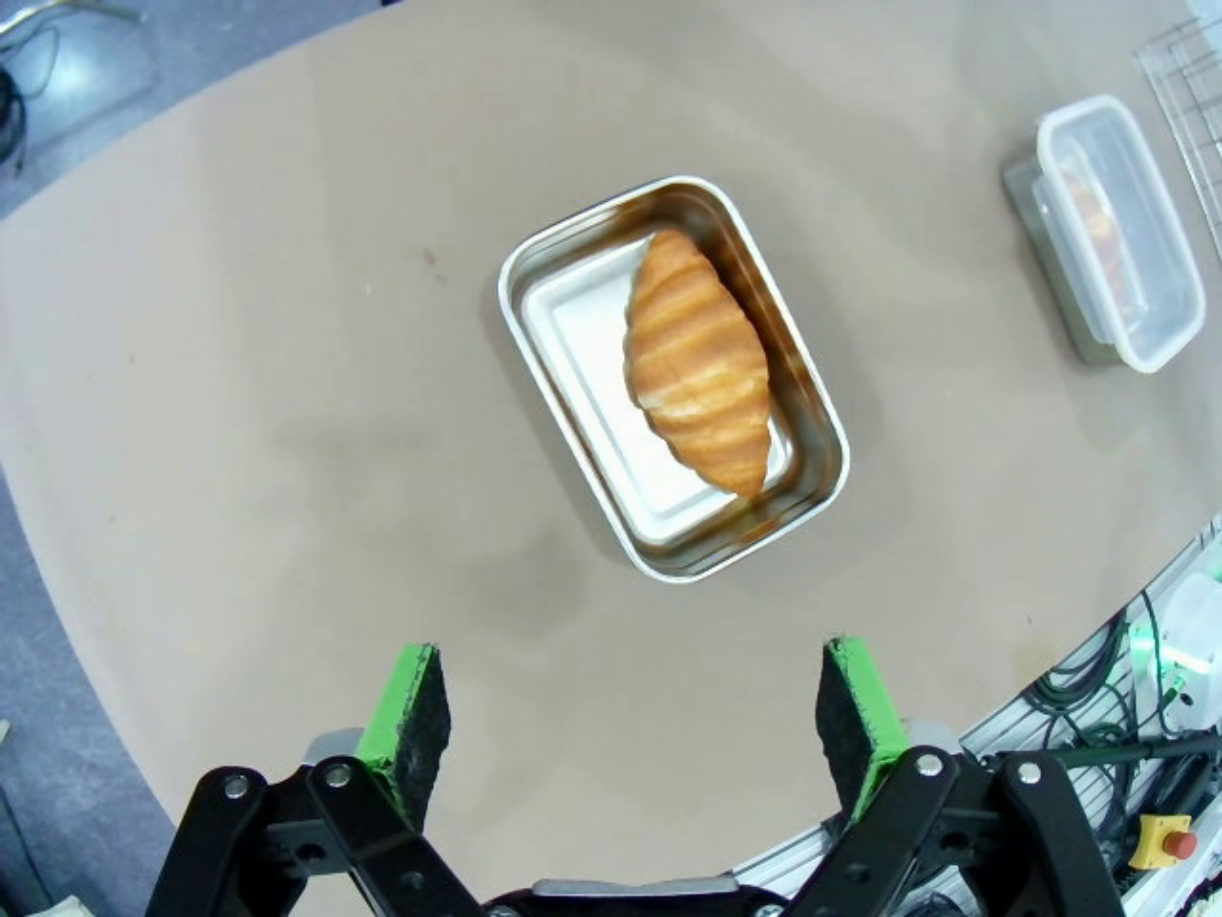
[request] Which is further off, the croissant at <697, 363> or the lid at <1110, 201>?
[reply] I'd go with the lid.
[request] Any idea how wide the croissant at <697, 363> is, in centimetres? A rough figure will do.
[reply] 7 cm wide.
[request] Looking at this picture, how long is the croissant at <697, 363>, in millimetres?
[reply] That's around 115 mm.
